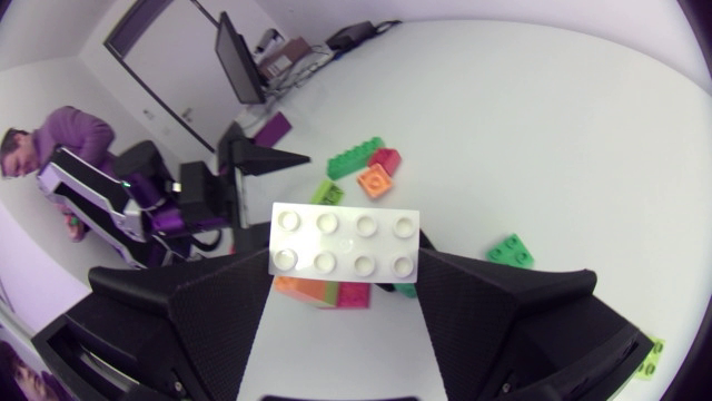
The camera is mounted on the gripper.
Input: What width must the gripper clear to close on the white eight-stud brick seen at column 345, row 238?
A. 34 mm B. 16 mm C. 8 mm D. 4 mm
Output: A.
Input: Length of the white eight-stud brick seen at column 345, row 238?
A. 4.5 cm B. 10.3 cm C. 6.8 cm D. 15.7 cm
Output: C.
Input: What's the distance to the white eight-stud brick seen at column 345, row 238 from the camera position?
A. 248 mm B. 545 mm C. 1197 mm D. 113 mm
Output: D.
